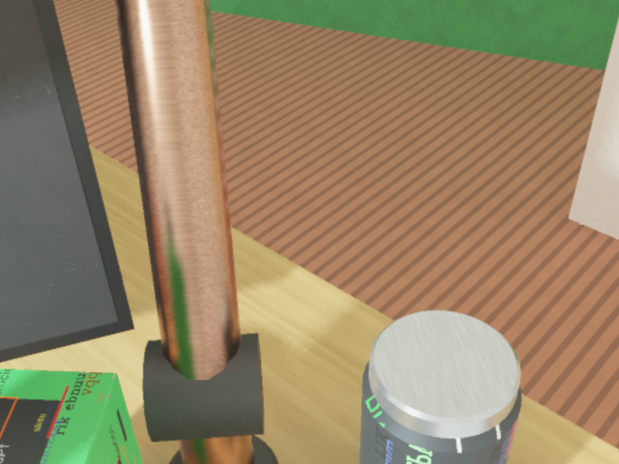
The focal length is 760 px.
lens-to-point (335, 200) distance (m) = 2.000
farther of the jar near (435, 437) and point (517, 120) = point (517, 120)
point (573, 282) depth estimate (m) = 1.736
